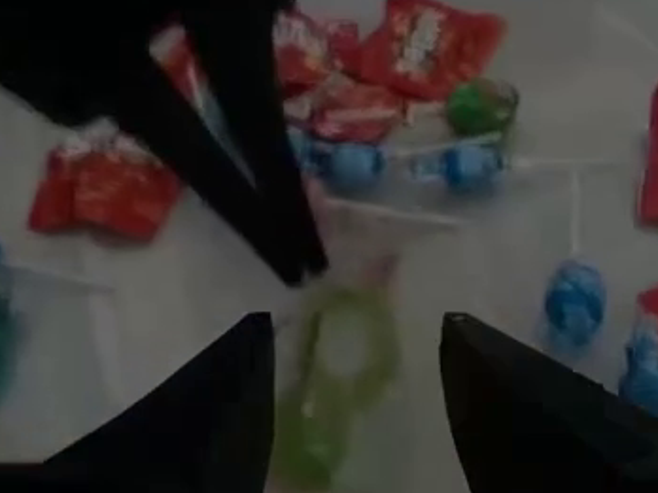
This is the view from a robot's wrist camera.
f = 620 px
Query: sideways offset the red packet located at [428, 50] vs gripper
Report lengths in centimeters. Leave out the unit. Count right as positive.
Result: 5.4
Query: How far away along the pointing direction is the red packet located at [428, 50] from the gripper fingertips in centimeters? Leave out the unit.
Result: 24.7
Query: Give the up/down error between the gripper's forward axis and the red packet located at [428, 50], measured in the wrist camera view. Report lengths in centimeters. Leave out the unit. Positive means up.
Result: 3.1
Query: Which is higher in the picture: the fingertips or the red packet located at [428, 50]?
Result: the red packet located at [428, 50]
